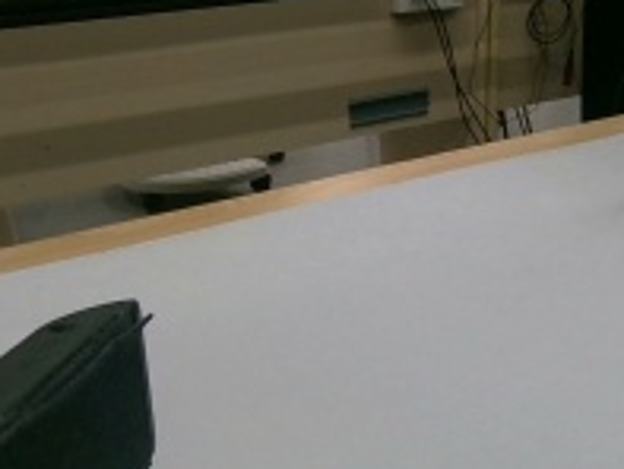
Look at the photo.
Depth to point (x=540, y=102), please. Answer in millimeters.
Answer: Approx. 1776 mm
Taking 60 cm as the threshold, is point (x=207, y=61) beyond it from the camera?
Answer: Yes
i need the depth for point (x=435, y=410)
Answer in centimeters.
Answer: Approx. 26.3 cm
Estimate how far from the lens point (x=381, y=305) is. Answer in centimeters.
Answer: Approx. 34.2 cm
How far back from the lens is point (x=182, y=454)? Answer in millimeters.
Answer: Approx. 257 mm
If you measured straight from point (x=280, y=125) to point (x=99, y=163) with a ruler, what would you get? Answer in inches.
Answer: Approx. 15.3 in
